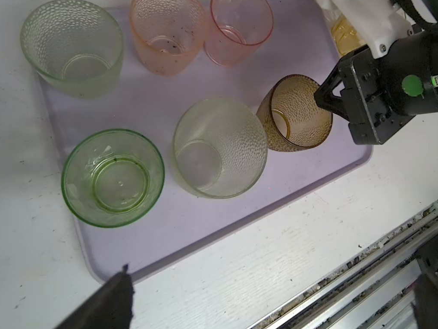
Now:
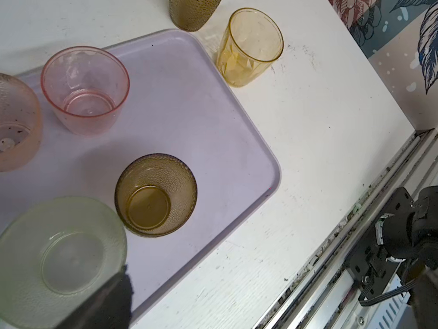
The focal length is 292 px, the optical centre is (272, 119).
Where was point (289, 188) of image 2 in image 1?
[376, 166]
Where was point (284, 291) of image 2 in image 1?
[354, 257]
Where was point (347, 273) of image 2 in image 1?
[416, 263]
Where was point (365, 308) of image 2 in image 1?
hidden
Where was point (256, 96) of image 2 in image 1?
hidden
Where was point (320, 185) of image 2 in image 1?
[404, 172]
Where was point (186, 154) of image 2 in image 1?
hidden
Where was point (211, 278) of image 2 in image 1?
[297, 220]
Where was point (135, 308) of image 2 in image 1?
[235, 220]
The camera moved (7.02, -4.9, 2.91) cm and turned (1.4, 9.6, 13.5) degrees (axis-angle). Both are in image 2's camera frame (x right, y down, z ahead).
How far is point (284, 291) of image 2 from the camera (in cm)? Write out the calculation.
Match in image 1: (354, 257)
Lens distortion: small, but non-square pixels can throw off triangulation
Depth by eye: about 38.4 cm
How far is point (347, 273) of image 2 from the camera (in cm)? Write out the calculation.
Match in image 1: (416, 263)
Lens distortion: small, but non-square pixels can throw off triangulation
Depth by eye: about 43.3 cm
